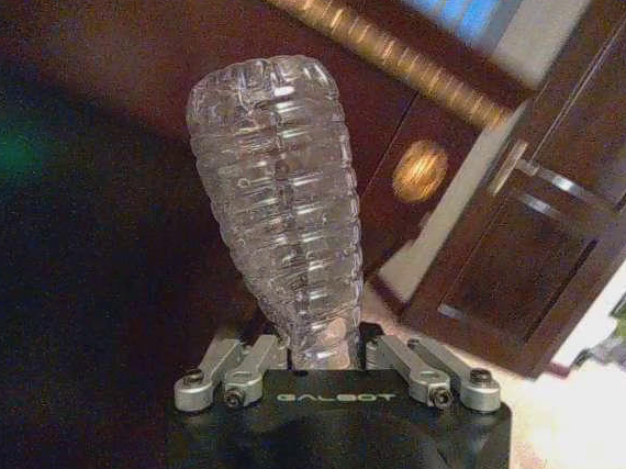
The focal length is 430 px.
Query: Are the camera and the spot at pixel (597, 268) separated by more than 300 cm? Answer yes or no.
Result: No
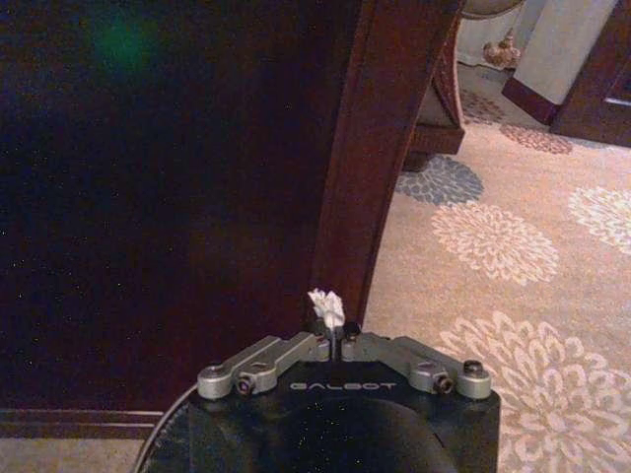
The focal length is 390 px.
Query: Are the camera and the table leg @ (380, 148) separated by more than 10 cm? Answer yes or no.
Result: Yes
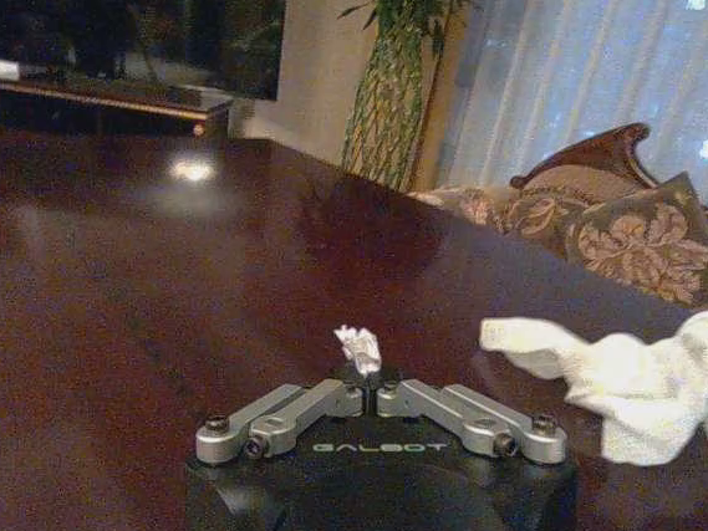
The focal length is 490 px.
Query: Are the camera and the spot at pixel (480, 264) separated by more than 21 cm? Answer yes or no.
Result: Yes
